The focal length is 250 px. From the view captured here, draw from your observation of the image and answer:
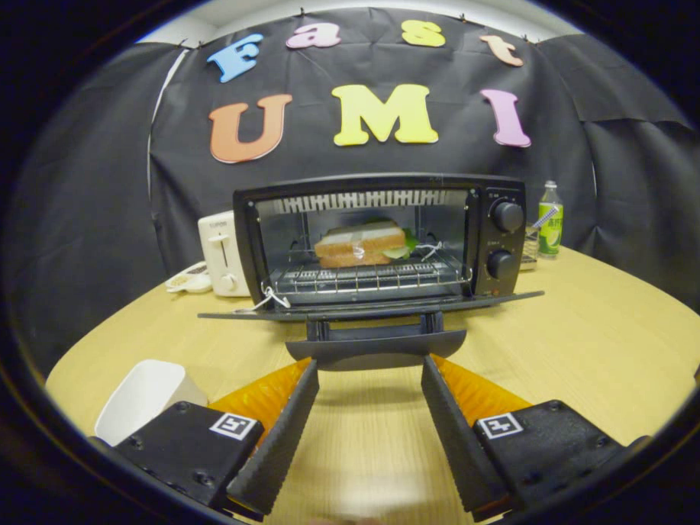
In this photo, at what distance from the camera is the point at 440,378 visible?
0.357ft

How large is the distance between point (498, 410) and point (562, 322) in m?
0.256

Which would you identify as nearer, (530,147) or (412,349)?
(412,349)

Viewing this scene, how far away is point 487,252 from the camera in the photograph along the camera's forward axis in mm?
251

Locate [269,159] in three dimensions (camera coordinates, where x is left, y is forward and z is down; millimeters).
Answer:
(261, 709, -375)

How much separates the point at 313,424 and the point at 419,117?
900 millimetres

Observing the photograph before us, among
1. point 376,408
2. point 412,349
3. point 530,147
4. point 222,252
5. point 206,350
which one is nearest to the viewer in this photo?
point 412,349

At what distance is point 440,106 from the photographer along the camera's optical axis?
0.652 meters

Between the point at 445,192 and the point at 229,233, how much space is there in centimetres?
31.0

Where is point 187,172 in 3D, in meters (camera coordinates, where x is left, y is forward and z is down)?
(0.583, 0.693, -0.367)

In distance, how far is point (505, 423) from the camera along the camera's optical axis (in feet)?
0.182

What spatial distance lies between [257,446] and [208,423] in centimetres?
2.0

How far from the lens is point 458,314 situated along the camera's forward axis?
0.969 feet

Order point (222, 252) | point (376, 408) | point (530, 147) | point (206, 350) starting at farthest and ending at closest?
point (530, 147), point (222, 252), point (206, 350), point (376, 408)

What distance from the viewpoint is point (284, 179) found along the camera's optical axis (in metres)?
0.722

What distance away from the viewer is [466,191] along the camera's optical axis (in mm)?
237

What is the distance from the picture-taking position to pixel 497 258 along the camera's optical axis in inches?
9.64

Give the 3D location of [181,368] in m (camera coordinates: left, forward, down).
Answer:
(0.146, 0.157, 0.099)

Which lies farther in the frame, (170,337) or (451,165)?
(451,165)

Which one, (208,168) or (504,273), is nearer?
(504,273)

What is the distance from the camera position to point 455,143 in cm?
67.1

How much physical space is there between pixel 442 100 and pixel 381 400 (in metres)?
0.955

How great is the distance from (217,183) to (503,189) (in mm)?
811
